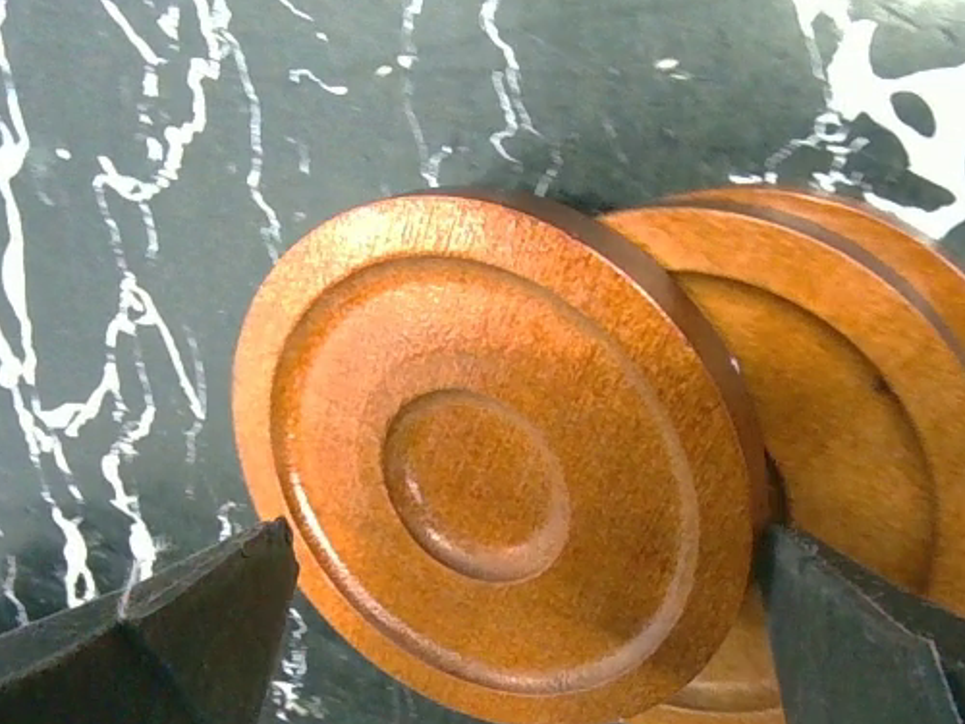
Query: How far does the hand have to reach forward to get level with the top saucer at x=498, y=485? Use cm. Number only.
Result: 1.2
Query: To get my fingers lined up with the top saucer at x=498, y=485, which way and how far do I move sideways? Use cm. Number only. Count left as positive.
Result: 0.4
